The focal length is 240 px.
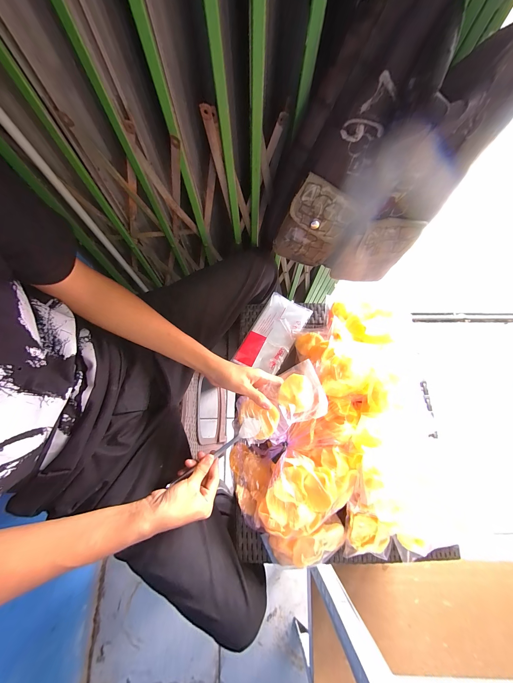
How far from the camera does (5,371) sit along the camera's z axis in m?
0.236

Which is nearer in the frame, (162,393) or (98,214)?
(162,393)

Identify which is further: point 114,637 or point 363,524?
point 114,637

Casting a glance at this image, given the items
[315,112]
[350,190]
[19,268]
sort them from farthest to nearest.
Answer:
[350,190]
[315,112]
[19,268]

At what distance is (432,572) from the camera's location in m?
0.642

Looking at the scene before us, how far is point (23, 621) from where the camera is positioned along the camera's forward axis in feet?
1.676

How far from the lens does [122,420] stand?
0.375 metres

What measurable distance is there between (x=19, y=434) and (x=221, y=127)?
0.488 meters

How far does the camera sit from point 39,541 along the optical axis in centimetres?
28.5

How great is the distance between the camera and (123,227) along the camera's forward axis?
0.564m

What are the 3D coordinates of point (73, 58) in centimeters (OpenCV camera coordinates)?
(-26.4, -40.9, 34.8)

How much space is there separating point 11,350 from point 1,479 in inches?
4.77

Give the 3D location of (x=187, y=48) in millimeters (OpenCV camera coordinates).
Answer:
(-103, -435, 358)

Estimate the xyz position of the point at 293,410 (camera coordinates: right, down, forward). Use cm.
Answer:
(6.1, 11.4, 39.9)

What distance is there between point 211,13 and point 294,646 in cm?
139.8

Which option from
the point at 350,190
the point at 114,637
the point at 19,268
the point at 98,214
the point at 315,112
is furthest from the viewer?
the point at 114,637

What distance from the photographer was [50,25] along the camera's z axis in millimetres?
318

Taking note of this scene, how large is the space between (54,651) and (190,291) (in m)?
0.952

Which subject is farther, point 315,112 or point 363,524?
point 363,524

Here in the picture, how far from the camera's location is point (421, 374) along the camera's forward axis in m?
0.567

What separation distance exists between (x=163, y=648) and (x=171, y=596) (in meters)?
0.670

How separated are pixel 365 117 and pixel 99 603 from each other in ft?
4.495

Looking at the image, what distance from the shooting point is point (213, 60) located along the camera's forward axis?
0.995ft
